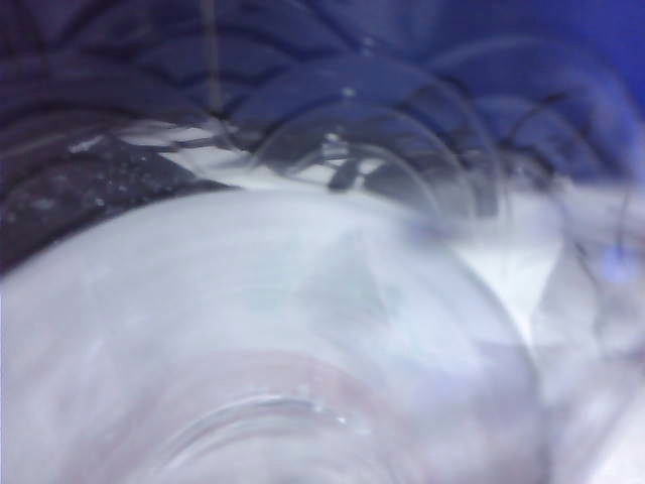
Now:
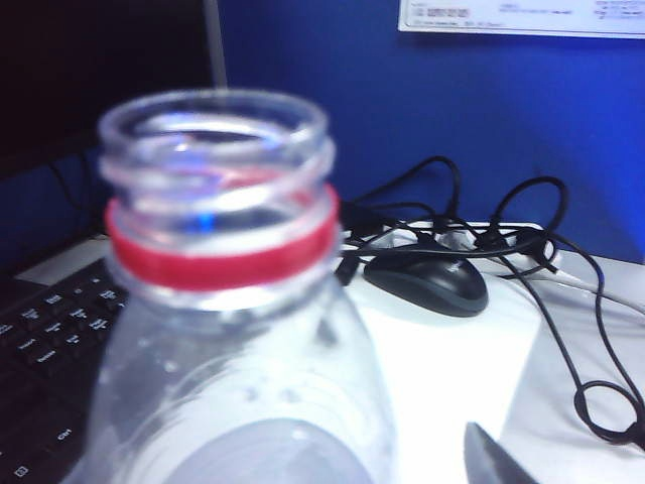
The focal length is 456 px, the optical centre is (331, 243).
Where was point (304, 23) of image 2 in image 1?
out of view
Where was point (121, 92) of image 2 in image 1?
out of view
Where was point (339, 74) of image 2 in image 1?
out of view
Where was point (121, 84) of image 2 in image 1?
out of view
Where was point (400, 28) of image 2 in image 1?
out of view
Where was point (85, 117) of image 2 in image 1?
out of view
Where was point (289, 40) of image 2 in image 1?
out of view
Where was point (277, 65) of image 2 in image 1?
out of view
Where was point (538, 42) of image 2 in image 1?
out of view
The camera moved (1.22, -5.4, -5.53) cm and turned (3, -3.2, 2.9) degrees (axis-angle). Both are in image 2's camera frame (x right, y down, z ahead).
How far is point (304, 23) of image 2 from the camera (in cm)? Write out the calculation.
Match in image 1: out of view, so can't triangulate
Depth by eye ≈ 58.9 cm
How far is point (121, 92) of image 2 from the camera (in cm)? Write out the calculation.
Match in image 1: out of view, so can't triangulate
Depth by eye ≈ 35.5 cm
